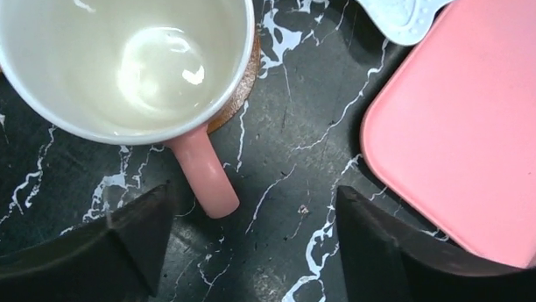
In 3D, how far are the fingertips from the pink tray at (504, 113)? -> around 20.4 cm
